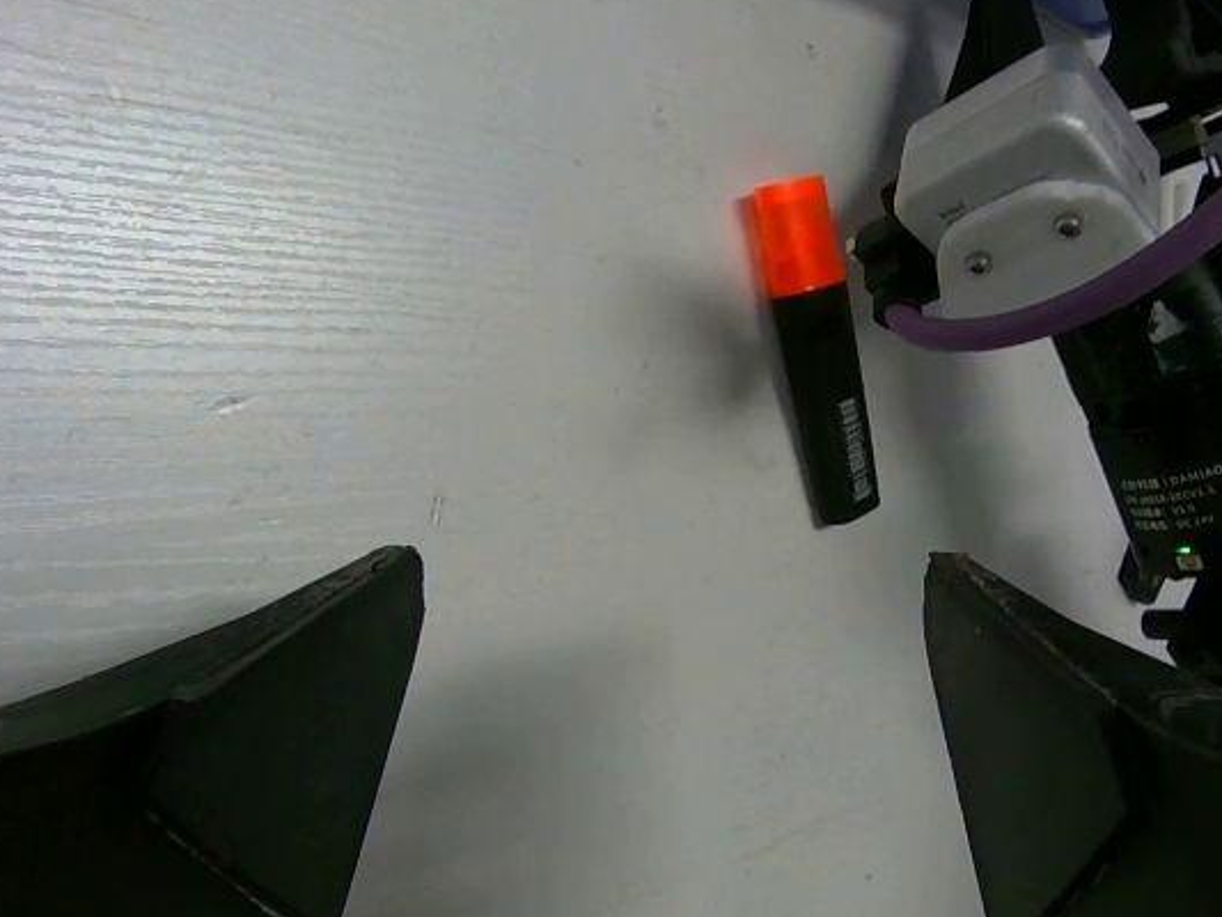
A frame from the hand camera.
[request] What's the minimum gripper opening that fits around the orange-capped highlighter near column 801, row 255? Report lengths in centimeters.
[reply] Around 2.2cm, I'd say.
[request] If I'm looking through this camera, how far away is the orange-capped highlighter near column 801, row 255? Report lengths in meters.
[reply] Roughly 0.264m from the viewpoint.
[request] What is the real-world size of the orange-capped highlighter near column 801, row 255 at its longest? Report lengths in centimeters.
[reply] Maybe 10.4cm.
